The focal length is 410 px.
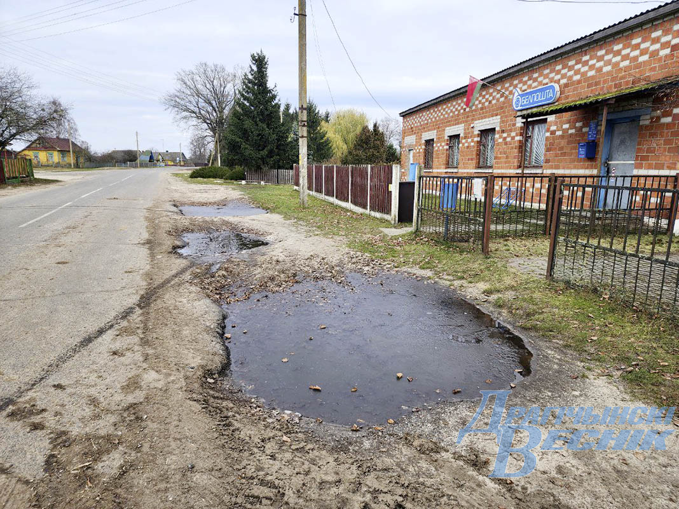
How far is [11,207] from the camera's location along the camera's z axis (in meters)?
14.7

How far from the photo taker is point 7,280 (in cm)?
616

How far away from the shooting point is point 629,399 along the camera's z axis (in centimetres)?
329

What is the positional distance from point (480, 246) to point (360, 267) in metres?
2.46

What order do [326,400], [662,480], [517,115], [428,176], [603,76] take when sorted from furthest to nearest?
[517,115], [603,76], [428,176], [326,400], [662,480]

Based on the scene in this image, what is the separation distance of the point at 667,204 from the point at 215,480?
11001 mm

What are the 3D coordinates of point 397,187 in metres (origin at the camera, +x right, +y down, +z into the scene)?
(1.70, -1.97, 12.00)

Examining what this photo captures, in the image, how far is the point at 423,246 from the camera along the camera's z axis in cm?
905

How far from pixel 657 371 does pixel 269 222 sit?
11.0 metres

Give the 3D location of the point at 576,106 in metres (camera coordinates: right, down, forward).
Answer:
(6.14, -3.83, 10.60)

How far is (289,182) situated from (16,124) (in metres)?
19.2

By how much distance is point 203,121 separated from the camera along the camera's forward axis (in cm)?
6091

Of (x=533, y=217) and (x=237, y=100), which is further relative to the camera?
(x=237, y=100)

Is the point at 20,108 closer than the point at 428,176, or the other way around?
the point at 428,176

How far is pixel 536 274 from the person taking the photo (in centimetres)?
652

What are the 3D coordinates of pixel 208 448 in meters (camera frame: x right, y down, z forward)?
(-0.85, 1.26, 2.67)

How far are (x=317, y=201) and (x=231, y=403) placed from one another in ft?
55.3

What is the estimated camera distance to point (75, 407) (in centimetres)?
307

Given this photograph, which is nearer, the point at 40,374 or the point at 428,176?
the point at 40,374

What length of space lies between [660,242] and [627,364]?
17.7 ft

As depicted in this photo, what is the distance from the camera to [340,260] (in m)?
8.12

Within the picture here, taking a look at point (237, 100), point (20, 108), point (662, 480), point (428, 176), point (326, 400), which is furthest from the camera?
point (237, 100)

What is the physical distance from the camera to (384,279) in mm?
6957
